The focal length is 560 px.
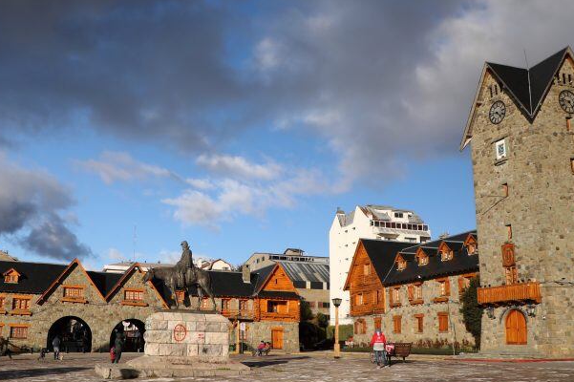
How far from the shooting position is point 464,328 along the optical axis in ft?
151

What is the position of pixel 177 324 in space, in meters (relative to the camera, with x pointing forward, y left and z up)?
(24.00, 4.78, -5.80)

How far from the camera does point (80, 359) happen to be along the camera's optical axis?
127 feet

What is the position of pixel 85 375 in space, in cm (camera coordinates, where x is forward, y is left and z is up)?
(2280, 842, -772)

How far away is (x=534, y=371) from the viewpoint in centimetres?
2379

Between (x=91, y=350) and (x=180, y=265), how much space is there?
36.9 metres

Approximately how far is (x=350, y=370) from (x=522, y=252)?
61.7 ft

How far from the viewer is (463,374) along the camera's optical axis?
22279 mm

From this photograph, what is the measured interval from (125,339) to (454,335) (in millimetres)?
37995

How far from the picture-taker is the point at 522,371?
920 inches

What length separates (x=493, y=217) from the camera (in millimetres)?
42511

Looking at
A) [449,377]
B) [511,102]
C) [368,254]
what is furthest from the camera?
[368,254]

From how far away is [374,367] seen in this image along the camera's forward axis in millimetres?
28364

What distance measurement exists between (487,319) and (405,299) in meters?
13.6

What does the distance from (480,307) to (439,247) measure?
10556mm

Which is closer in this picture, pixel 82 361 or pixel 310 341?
pixel 82 361

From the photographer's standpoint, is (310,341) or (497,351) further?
(310,341)

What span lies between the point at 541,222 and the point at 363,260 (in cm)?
2722

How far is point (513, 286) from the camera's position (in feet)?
128

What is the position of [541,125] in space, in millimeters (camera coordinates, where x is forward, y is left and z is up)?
(39906, -17579, 4502)

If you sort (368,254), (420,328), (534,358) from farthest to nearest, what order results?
(368,254)
(420,328)
(534,358)

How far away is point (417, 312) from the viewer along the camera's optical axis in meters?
52.3

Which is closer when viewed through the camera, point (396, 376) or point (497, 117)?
point (396, 376)
